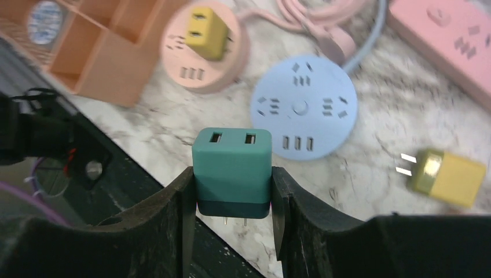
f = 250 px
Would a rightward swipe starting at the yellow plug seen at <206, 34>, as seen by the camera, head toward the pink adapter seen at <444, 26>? yes
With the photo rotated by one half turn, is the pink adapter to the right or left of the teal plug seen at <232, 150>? left
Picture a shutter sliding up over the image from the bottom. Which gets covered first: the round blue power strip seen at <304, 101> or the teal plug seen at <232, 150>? the teal plug
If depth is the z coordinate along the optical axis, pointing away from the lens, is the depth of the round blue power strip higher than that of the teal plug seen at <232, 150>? yes
